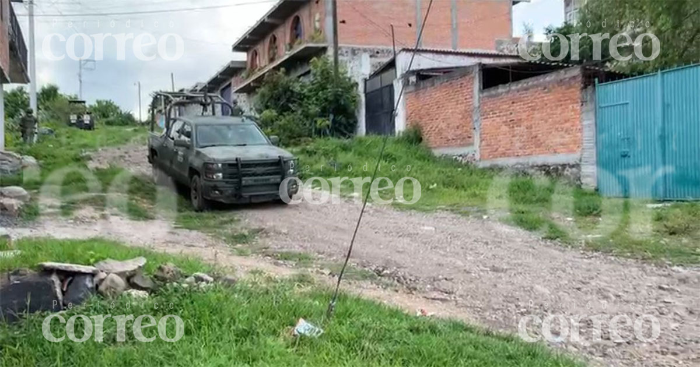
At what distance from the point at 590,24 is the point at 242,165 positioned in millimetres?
13335

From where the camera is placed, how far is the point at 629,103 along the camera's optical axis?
11.2 metres

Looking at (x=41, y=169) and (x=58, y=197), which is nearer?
(x=58, y=197)

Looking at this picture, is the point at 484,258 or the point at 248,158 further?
the point at 248,158

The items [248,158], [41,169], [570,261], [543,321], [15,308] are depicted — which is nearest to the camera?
[15,308]

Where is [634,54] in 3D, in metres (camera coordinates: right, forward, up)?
(7.27, 14.39, 3.30)

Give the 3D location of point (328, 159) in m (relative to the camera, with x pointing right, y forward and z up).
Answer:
(-0.64, 16.83, 0.72)

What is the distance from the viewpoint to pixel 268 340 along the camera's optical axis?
3.98 meters

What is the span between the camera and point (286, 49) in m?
29.5

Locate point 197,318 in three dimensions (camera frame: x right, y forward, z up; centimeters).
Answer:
(-114, 421, -101)

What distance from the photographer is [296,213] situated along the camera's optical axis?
10492 mm

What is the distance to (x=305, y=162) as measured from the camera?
54.9 ft

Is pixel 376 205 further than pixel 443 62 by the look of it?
No

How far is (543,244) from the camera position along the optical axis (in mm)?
7926

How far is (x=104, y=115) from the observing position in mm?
57438

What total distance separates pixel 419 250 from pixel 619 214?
4.02 metres

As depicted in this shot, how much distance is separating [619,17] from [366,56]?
12.7 meters

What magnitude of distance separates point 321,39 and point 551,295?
21447 mm

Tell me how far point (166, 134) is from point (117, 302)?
922 centimetres

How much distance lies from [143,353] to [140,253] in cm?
240

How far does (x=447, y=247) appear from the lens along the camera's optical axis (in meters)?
7.81

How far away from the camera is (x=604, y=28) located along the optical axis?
16.6 metres

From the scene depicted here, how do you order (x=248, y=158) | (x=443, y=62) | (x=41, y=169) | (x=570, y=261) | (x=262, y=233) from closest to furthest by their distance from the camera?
(x=570, y=261) → (x=262, y=233) → (x=248, y=158) → (x=41, y=169) → (x=443, y=62)
